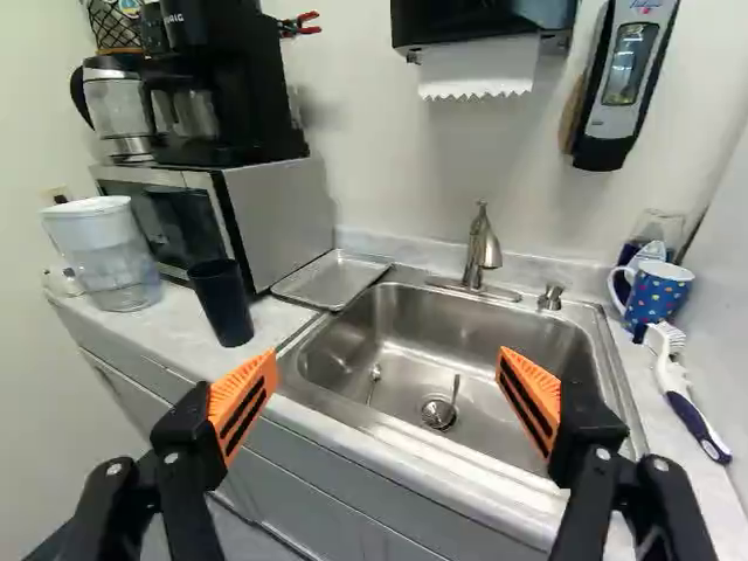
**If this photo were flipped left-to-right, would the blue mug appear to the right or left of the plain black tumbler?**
left

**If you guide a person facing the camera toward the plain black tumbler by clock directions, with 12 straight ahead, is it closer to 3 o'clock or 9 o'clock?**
3 o'clock

